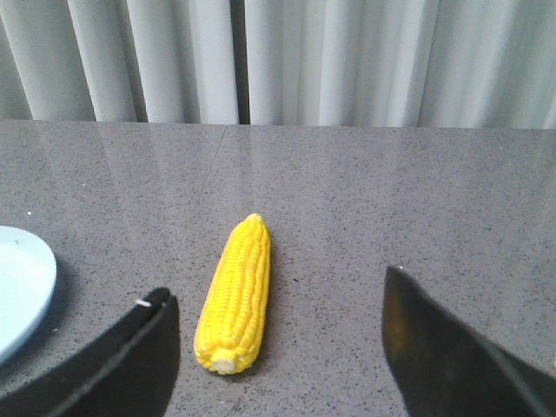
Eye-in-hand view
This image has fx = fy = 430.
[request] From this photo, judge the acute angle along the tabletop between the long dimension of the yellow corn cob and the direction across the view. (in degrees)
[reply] 84°.
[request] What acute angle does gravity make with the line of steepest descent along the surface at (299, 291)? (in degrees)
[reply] 90°.
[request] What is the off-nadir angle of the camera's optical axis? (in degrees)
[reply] 55°.
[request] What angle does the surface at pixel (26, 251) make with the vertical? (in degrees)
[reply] 43°.
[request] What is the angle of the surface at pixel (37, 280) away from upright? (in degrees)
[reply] 62°.
